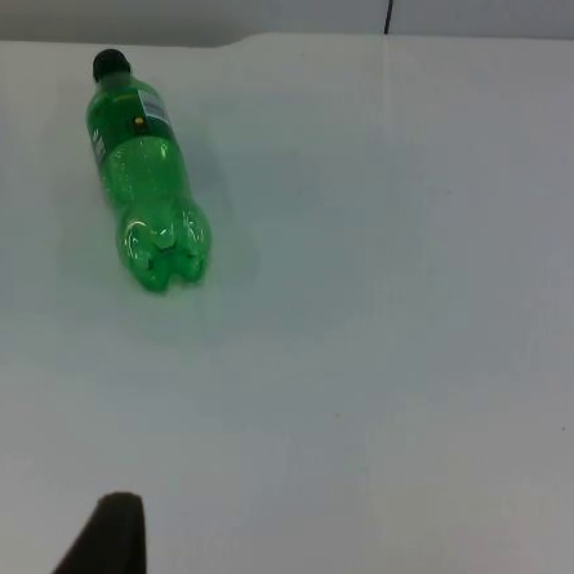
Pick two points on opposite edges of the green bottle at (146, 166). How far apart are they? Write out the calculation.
Actual size: about 5.8 cm
Endpoints: (100, 178), (181, 158)
Size in pixels = sqrt((181 - 100)^2 + (178 - 158)^2) = 83 px
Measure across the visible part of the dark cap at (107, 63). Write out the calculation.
Actual size: about 2.7 cm
Endpoints: (93, 67), (126, 59)
Size in pixels = sqrt((126 - 93)^2 + (67 - 59)^2) = 34 px
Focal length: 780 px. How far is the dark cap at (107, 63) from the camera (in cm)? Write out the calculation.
Depth = focal length * actual size / size in pixels = 780 * 2.7 / 34 = 61.9 cm
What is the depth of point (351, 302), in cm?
50.5
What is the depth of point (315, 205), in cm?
56.7
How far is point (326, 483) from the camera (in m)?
0.422
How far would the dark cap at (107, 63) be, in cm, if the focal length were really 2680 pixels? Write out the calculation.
Depth = focal length * actual size / size in pixels = 2680 * 2.7 / 34 = 212.8 cm
